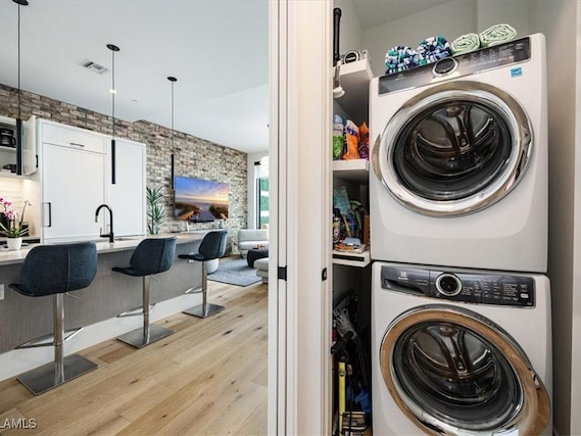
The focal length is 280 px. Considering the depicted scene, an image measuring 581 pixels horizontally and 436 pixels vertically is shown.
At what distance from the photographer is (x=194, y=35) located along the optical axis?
2.59 meters

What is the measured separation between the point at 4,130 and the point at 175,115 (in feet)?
7.49

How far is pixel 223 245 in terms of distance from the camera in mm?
3298

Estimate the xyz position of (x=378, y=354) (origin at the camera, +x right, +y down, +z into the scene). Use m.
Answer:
(0.39, 0.61, 1.23)

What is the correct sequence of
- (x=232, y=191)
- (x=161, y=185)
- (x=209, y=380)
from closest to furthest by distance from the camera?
(x=209, y=380) < (x=161, y=185) < (x=232, y=191)

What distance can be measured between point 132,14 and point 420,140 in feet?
8.42

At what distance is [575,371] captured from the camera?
2.61 feet

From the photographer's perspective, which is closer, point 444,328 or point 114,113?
point 444,328

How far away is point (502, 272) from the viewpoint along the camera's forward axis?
3.49ft

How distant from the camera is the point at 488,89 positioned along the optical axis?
3.42ft

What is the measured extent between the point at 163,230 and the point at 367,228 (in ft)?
17.2

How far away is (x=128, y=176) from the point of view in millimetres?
4466

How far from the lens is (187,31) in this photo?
2533 millimetres

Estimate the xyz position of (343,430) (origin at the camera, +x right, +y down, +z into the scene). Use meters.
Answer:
(0.25, 1.01, 1.32)

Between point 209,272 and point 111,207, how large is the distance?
177 centimetres

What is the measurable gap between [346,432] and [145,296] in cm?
213

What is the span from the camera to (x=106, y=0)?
216 centimetres

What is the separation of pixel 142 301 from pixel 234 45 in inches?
110

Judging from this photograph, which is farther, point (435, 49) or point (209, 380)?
point (209, 380)

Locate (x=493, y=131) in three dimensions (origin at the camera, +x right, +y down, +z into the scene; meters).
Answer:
(0.83, -0.35, 1.12)

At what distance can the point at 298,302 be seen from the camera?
1.16 meters

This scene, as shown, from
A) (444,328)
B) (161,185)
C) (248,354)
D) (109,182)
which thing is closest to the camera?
(444,328)

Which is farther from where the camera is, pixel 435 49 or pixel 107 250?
pixel 107 250
